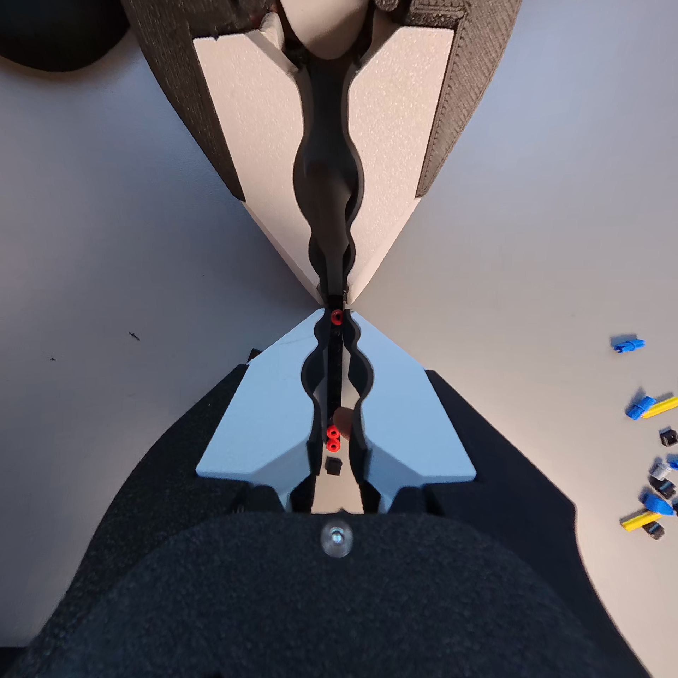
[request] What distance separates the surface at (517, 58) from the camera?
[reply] Measured from the camera, the surface at (517, 58) is 14.0 cm away.
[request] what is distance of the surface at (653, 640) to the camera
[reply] The surface at (653, 640) has a depth from the camera of 19.9 cm.
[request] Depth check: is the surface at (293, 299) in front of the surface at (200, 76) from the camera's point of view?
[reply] no
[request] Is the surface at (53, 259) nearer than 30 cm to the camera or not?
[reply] yes
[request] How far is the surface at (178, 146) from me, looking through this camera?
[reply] Relative to the camera, the surface at (178, 146) sits at a depth of 14.1 cm.
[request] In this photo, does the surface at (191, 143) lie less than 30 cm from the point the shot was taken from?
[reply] yes
